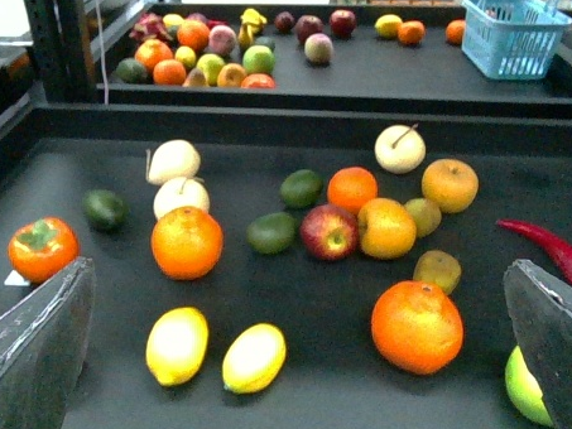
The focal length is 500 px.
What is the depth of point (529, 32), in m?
1.181
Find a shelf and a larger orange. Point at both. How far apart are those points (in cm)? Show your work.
Shelf: pixel (337, 393), depth ~ 54.5 cm
Larger orange: pixel (418, 327), depth ~ 52.8 cm
Offset in the image plane ~ 11.3 cm
Depth offset = 54.5 - 52.8 = 1.7 cm
Distance = sqrt(offset in the image plane**2 + depth offset**2) = sqrt(11.3**2 + 1.7**2) = 11.4 cm
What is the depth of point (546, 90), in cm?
119.1
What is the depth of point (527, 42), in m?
1.195
